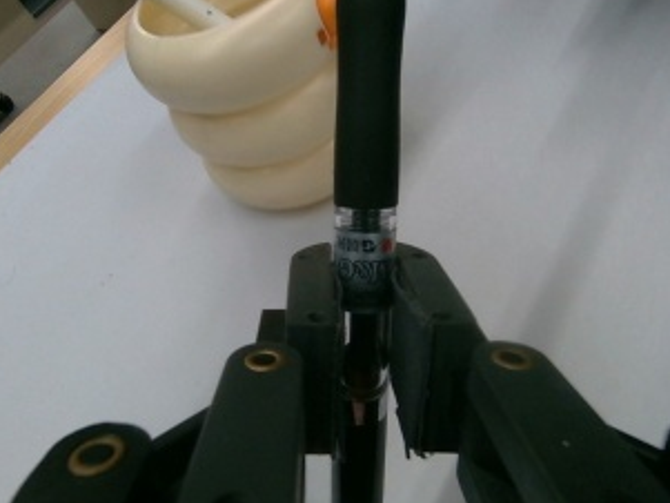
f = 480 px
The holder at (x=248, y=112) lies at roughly 194 millimetres from the camera.
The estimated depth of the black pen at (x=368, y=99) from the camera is 77 millimetres.
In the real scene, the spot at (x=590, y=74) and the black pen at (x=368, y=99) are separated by 212 millimetres, point to point.
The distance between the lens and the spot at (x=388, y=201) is 84 millimetres.
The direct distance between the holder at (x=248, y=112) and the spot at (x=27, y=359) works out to 179 millimetres.
